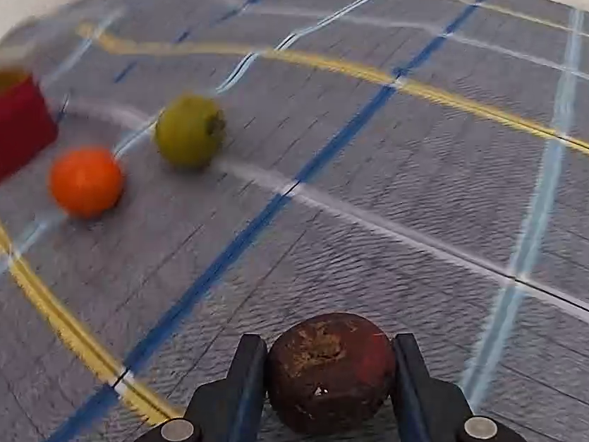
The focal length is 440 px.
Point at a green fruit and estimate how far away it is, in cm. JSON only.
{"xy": [190, 130], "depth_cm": 19.4}
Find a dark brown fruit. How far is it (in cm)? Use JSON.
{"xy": [331, 380], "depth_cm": 9.8}
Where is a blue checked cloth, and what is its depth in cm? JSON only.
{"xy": [540, 193], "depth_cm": 18.6}
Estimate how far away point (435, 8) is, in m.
0.363
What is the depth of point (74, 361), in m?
0.140
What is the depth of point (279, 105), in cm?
24.6
